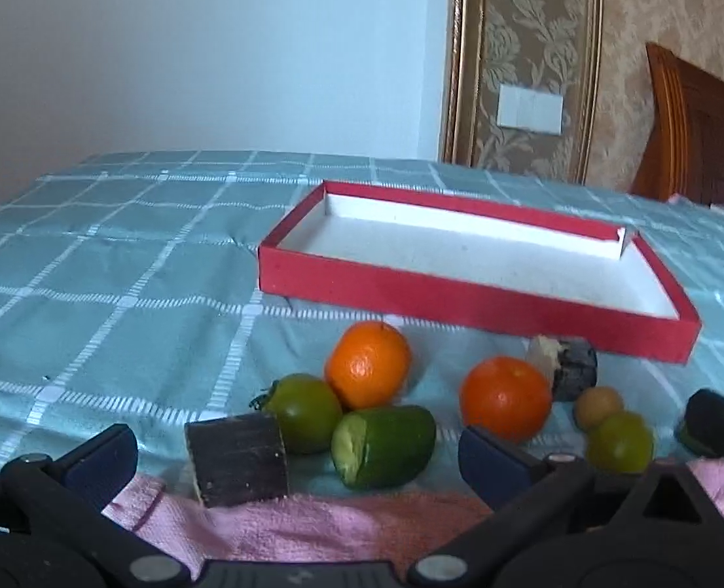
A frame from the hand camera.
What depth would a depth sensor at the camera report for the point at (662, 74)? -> Estimated at 0.987 metres.
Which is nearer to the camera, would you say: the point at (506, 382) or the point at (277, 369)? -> Closer: the point at (506, 382)
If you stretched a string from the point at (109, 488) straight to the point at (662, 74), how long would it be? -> I get 1.367 metres.
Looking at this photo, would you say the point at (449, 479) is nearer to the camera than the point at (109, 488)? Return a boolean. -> false
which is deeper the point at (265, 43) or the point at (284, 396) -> That's the point at (265, 43).
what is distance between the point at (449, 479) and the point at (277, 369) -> About 0.108 metres.
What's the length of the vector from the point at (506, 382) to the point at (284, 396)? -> Roughly 0.096 metres in a straight line.
